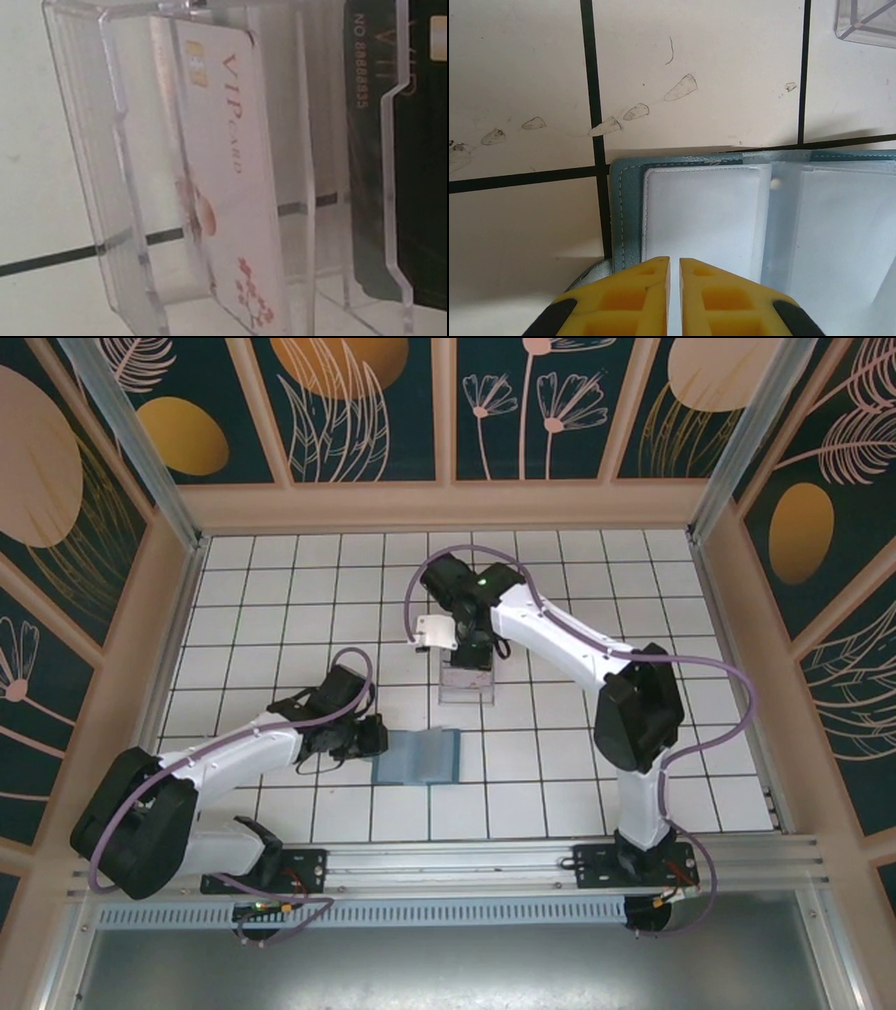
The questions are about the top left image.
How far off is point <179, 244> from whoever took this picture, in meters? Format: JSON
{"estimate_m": 0.213}
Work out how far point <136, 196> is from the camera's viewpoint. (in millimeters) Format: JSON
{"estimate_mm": 205}
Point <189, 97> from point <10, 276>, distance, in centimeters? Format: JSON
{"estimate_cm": 8.8}
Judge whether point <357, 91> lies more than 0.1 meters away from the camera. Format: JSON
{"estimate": true}
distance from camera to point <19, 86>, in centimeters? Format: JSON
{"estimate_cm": 19.2}
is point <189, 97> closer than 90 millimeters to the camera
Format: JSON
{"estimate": false}
